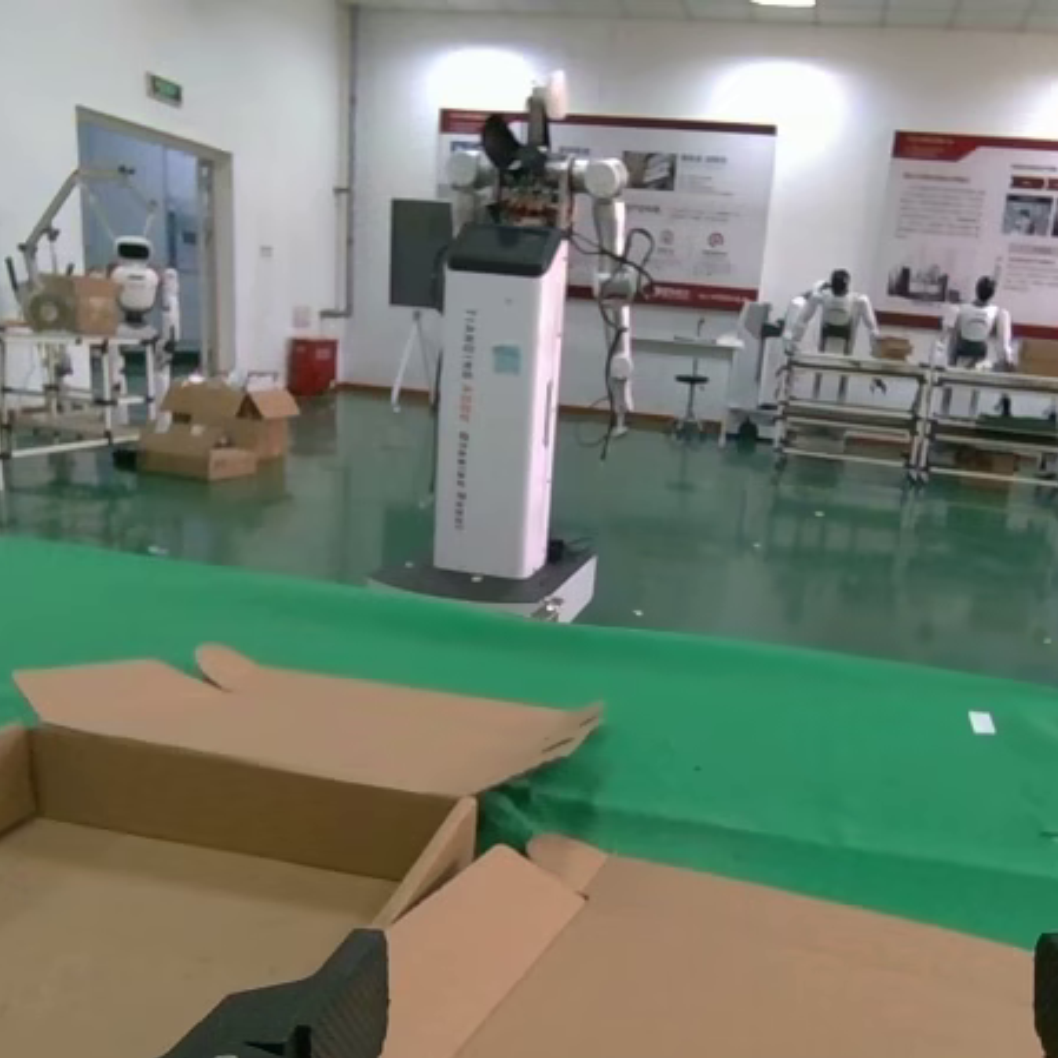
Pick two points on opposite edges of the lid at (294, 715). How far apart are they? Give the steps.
True span ≈ 31.1 cm
Edge pixels: (23, 673), (560, 757)
Span in pixels = √((560 − 23)² + (757 − 673)²) = 544 px
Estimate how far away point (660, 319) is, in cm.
682.5
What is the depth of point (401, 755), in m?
0.547
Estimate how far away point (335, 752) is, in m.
0.535
